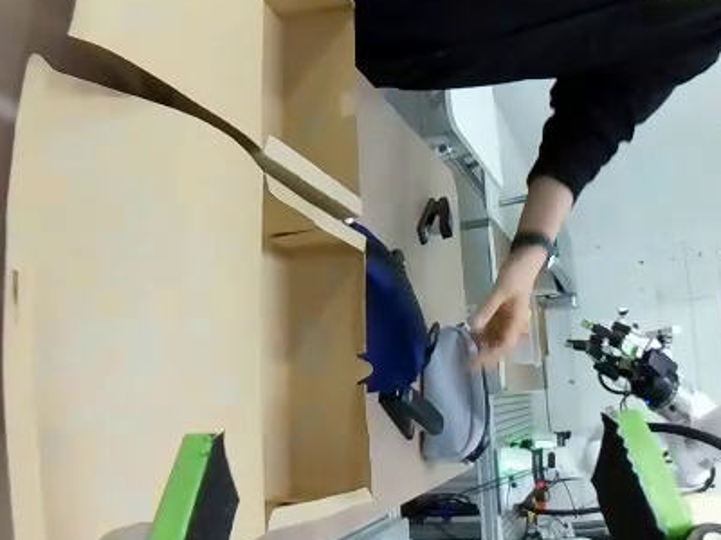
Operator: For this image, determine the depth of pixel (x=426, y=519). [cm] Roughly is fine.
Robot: 238 centimeters
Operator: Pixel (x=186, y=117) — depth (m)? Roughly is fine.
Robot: 0.36 meters
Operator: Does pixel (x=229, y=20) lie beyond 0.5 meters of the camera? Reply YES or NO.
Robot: NO
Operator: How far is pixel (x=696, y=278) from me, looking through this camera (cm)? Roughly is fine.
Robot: 316 centimeters
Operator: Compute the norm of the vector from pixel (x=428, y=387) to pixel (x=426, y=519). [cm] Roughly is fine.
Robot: 161 centimeters
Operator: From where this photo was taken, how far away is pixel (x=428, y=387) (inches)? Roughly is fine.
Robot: 39 inches
